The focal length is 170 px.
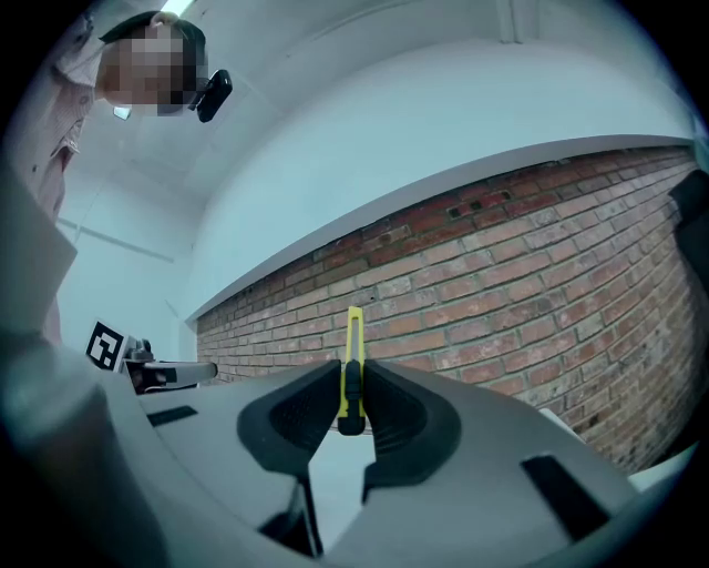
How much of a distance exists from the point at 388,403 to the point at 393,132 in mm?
733

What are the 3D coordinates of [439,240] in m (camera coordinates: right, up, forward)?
(0.252, 0.126, 0.471)

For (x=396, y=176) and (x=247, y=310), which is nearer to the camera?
(x=396, y=176)

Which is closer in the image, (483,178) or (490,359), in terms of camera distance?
(490,359)

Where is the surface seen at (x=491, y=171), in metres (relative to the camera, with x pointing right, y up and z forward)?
(0.402, 0.328, 0.362)

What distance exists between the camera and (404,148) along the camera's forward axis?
17.30 inches

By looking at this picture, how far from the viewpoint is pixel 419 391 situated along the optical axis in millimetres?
63

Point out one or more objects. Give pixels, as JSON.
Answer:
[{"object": "slim yellow utility knife", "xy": [351, 355]}]

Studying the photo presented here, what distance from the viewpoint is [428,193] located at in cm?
44.6

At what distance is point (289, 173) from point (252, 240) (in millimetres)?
384

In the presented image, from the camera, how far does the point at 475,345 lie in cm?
36.4

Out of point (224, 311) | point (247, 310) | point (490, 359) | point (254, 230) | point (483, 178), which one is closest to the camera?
point (490, 359)

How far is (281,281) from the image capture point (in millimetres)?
763

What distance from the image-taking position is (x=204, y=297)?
95.1 cm

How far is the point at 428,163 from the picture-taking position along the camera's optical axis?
39.1 cm

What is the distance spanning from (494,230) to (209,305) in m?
1.64

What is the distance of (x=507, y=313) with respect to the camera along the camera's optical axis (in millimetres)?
341

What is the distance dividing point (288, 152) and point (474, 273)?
1131mm
